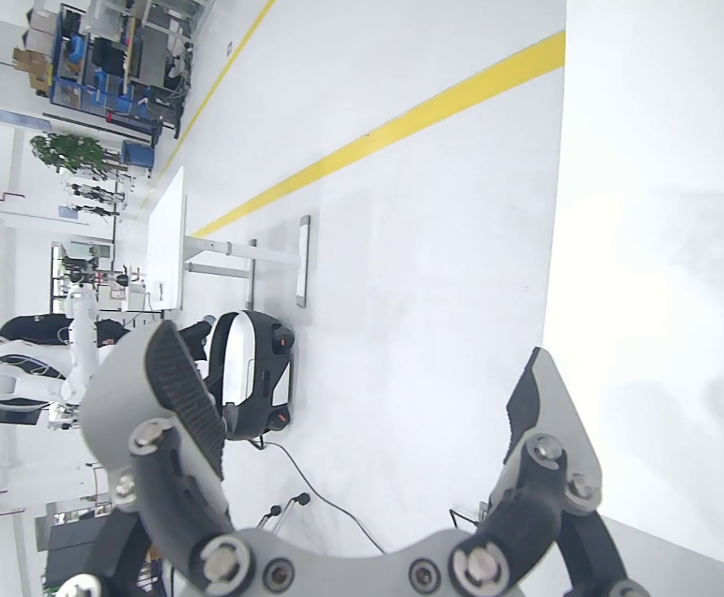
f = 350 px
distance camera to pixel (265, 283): 6.9 ft
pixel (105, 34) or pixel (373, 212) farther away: Pixel (105, 34)
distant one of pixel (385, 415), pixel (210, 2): Pixel (210, 2)
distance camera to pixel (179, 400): 0.3 ft
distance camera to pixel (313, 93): 6.0 ft
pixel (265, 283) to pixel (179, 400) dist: 6.8 ft
